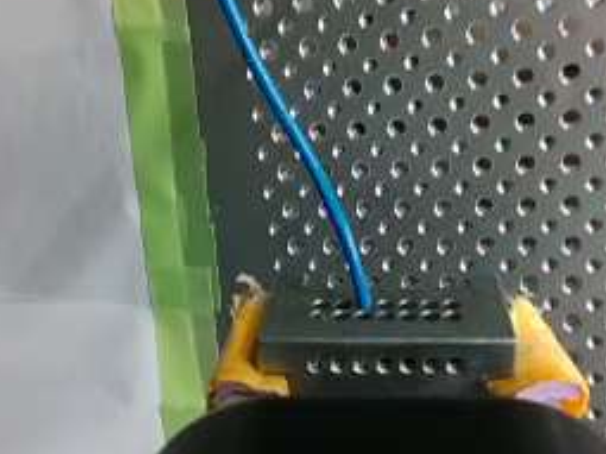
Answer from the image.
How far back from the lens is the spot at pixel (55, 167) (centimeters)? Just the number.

41.7

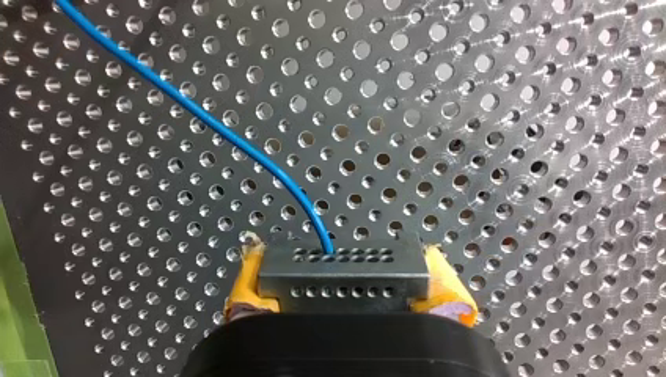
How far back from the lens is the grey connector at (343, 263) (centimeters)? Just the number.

12.2

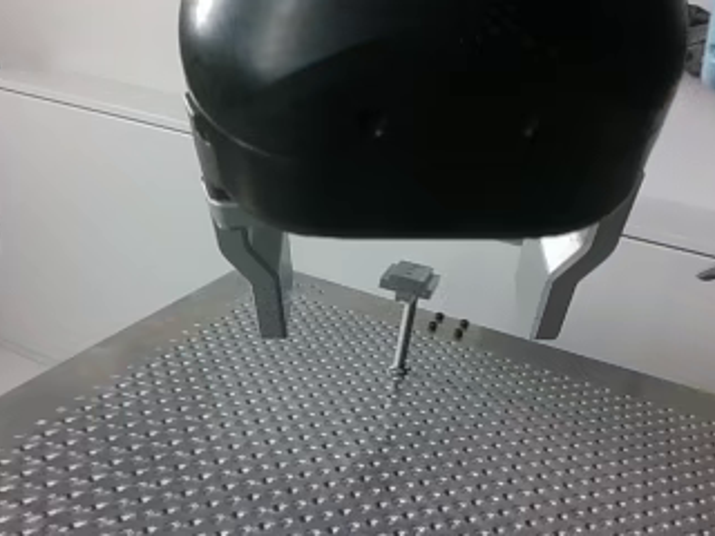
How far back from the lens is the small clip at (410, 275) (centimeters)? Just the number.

57.7

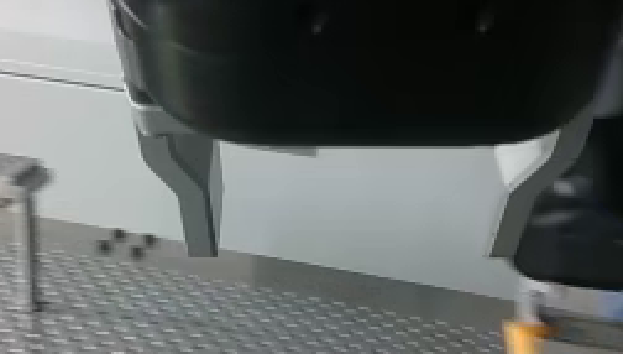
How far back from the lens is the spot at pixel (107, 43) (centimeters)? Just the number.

125.1

